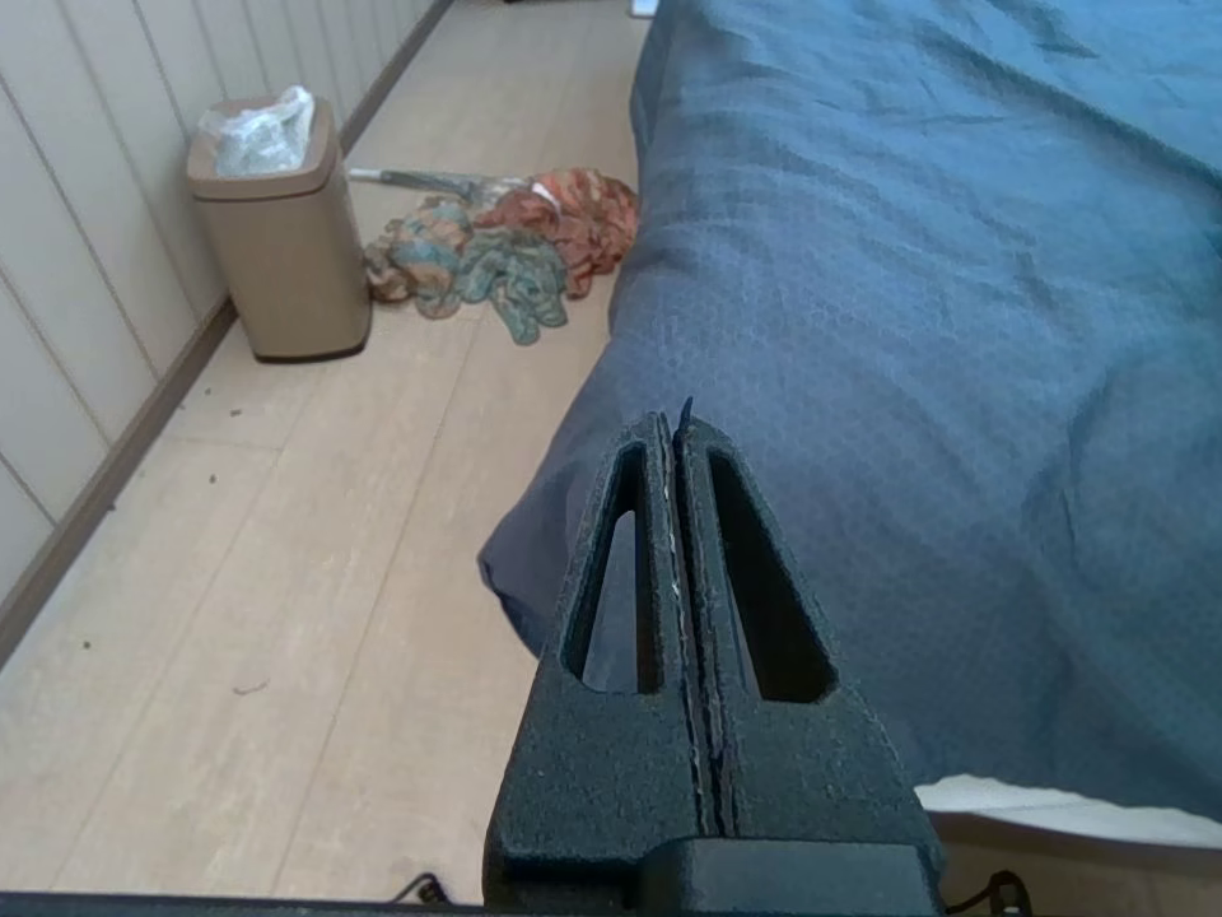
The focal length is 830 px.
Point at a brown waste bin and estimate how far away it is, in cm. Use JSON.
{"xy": [281, 224], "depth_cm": 108.8}
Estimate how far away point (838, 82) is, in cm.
52.8
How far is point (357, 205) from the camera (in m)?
1.509
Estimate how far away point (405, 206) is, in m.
1.497
